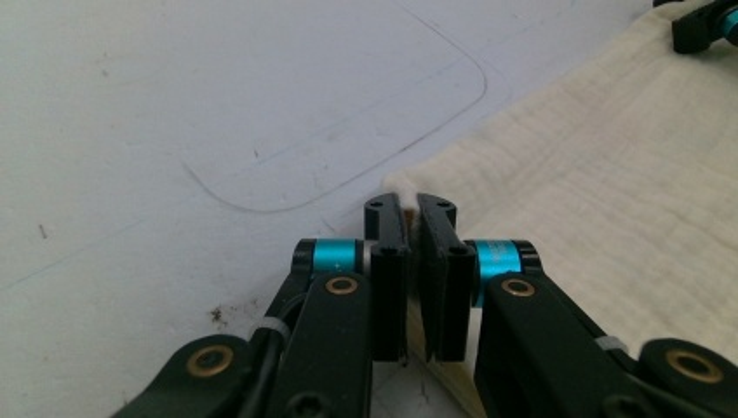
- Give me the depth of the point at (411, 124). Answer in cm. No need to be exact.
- 16 centimetres or so.
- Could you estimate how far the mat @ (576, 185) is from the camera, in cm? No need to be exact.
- The depth is 15 centimetres.
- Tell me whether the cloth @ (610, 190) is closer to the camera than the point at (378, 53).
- Yep
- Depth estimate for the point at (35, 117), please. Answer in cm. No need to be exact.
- I'd say 13 centimetres.
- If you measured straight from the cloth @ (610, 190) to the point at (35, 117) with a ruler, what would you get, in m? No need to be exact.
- Close to 0.21 metres.
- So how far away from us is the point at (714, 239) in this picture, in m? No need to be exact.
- The camera is 0.14 metres from the point at (714, 239).
